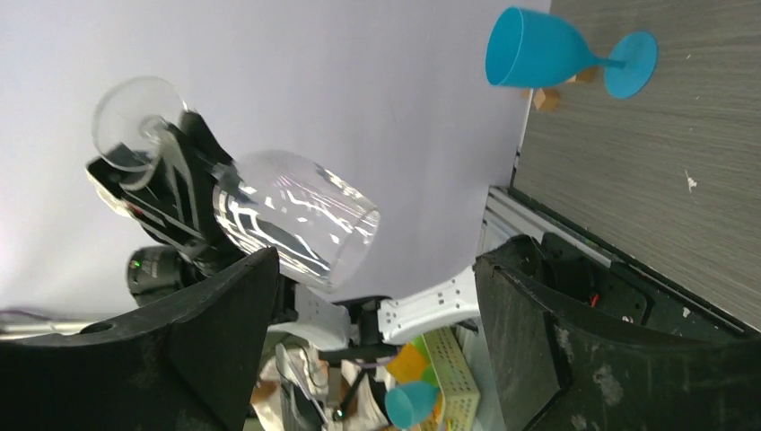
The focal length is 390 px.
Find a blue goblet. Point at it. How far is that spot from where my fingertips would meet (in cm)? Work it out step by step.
Where the fingertips would meet: at (374, 260), depth ≈ 14.9 cm
Blue goblet: at (537, 49), depth ≈ 39.4 cm
Ahead = object depth − fingertip depth = 39.4 − 14.9 = 24.5 cm
Right of the fingertips ≈ 16.1 cm
Down from the fingertips ≈ -18.7 cm
Total distance = √(ahead² + right² + down²) = √(24.5² + 16.1² + (-18.7)²) = 34.8 cm
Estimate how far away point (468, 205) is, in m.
0.797
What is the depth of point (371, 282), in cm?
81.7
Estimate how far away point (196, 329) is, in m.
0.085
